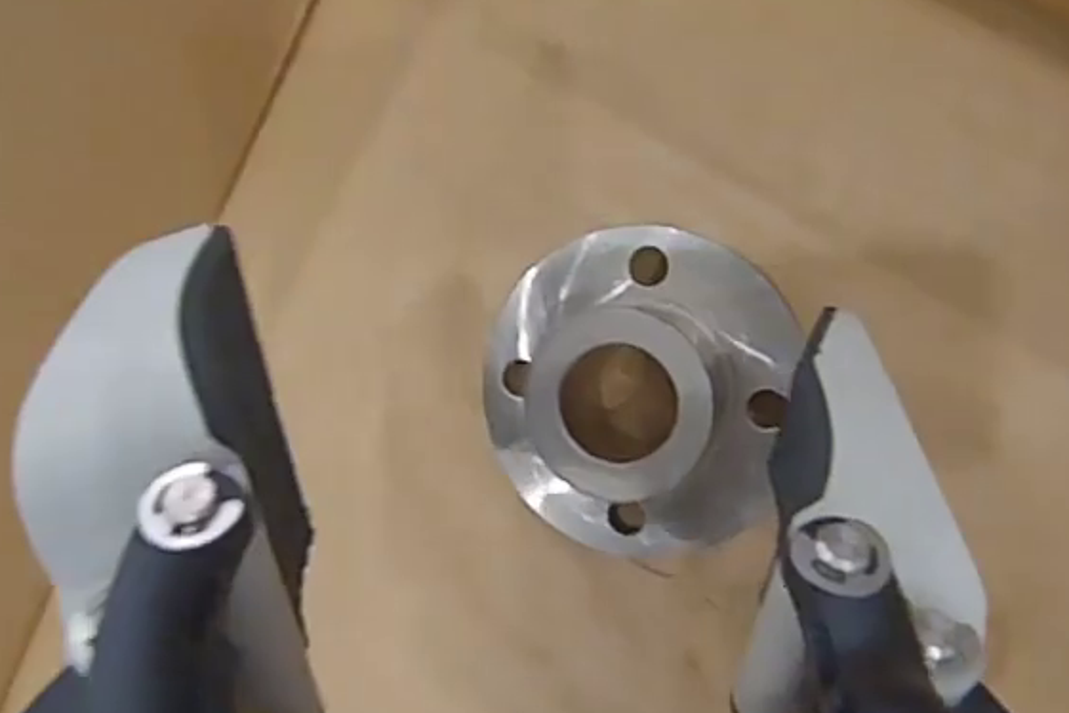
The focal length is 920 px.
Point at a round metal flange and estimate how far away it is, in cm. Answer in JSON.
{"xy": [635, 397], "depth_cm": 14.3}
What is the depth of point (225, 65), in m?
0.172
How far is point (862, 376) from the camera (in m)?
0.108
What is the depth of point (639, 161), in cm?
15.7
